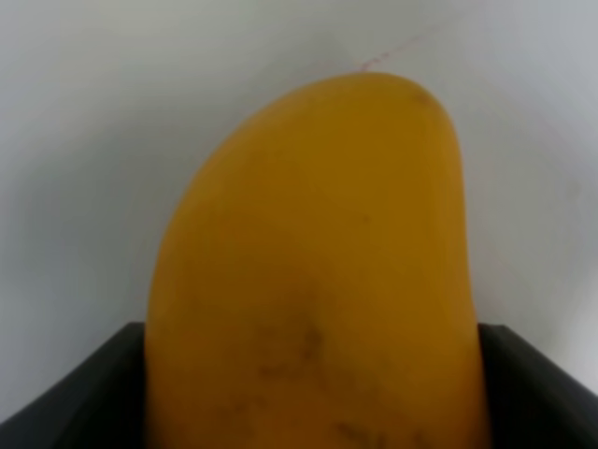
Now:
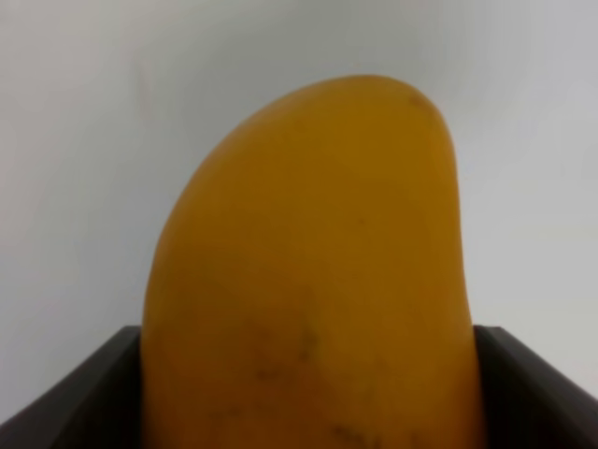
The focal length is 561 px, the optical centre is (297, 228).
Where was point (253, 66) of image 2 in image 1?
[221, 42]
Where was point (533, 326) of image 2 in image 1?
out of view
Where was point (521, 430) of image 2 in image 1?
on the gripper
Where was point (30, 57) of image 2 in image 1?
out of view
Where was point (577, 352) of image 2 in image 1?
out of view
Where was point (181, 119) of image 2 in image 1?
[59, 154]
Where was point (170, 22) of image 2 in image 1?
out of view
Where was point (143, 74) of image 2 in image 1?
out of view
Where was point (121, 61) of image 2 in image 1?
out of view
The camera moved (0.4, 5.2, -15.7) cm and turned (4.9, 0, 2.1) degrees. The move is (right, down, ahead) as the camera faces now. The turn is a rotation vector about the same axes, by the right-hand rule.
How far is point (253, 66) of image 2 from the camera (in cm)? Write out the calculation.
Match in image 1: (221, 42)
Lens distortion: small
With the camera's turn undone = (221, 42) rotated by (-4.9, 0, -2.1) degrees = (217, 97)
Shift in x = 217 - 253 = -36 px
Pixels from centre = 217 - 297 = -80 px
Depth = (focal length * move right - pixels from centre * move ahead) / shift = (561 * 0.4 - (-80) * (-15.7)) / (-36) = (224.4 - 1256) / (-36) = -1031.6 / (-36) = 28.7 cm
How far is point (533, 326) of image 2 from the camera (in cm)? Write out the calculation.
Match in image 1: out of view, so can't triangulate
Depth by eye ≈ 28.0 cm
